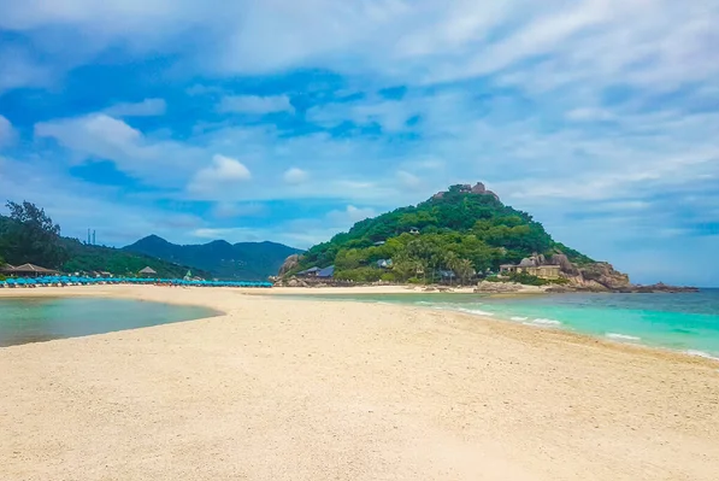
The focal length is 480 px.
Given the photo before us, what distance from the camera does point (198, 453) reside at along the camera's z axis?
4.72 m

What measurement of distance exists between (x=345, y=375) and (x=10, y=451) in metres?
4.74

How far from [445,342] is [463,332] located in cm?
266

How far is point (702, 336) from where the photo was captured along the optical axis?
59.2ft

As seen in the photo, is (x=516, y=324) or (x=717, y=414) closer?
(x=717, y=414)

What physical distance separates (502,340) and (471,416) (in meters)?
7.50

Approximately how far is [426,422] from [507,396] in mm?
1968

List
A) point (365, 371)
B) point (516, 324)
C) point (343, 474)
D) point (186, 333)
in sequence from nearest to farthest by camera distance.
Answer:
point (343, 474) < point (365, 371) < point (186, 333) < point (516, 324)

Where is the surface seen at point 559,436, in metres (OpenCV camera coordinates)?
(2.30, 2.26, 5.55)

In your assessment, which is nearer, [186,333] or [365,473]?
[365,473]

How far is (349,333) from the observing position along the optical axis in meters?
13.4

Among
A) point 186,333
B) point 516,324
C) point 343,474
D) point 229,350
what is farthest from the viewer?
point 516,324

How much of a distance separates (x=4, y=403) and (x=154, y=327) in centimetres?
829

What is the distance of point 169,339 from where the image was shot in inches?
474

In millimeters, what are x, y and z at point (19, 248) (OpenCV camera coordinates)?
(-44762, 1155, 63783)

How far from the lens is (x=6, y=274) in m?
59.4

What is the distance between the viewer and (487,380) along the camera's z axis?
8.20 metres

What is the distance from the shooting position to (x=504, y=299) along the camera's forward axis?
153 ft

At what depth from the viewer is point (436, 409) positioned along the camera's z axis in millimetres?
6454

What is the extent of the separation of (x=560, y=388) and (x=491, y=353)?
3.01m

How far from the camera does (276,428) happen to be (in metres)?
5.46

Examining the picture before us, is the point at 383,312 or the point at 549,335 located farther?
the point at 383,312

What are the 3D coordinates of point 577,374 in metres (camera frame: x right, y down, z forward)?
(4.08, 2.51, 9.03)
